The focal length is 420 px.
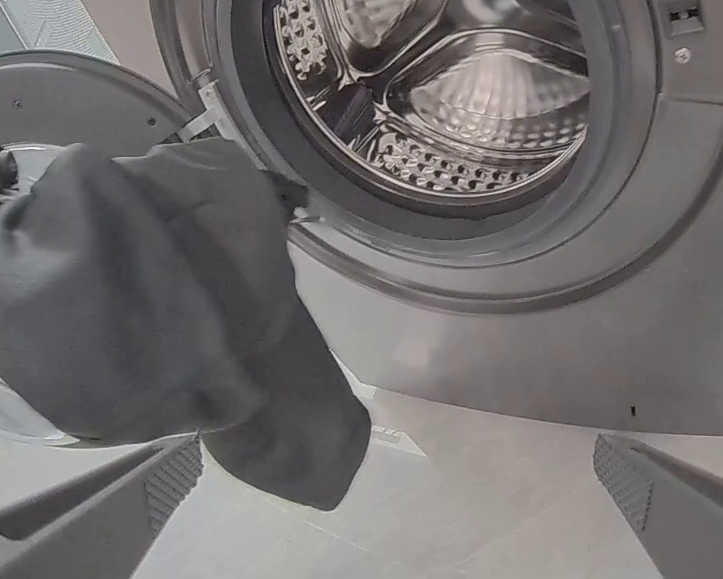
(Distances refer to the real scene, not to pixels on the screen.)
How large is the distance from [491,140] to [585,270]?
1.007ft

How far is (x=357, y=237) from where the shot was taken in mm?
416

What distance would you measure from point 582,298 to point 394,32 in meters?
0.43

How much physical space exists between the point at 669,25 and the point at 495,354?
353 millimetres

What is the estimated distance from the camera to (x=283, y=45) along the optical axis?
1.226ft

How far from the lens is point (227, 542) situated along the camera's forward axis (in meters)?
0.62

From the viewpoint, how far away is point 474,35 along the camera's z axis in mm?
464

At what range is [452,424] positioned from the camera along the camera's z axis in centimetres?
59.9

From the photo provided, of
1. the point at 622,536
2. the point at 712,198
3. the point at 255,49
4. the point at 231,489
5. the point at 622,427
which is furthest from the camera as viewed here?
the point at 231,489

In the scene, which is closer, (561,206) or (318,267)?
(561,206)

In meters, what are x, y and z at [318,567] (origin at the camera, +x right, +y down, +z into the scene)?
(-0.062, 0.382, 0.533)

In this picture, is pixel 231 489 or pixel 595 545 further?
pixel 231 489

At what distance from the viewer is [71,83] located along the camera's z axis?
0.30 m

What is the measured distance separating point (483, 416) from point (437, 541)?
0.18 m

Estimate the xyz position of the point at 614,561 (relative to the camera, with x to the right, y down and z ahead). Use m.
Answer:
(0.260, 0.299, 0.369)

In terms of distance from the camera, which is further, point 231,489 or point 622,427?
point 231,489

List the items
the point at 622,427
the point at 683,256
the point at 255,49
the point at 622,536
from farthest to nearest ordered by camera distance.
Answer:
the point at 622,427
the point at 622,536
the point at 255,49
the point at 683,256

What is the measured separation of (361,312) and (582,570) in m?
0.39

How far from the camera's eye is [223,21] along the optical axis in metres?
0.28

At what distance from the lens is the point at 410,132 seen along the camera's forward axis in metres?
0.60

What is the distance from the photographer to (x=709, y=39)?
5.75 inches

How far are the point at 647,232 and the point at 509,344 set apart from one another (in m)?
0.20

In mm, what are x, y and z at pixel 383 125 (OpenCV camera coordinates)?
(32, -248, 607)
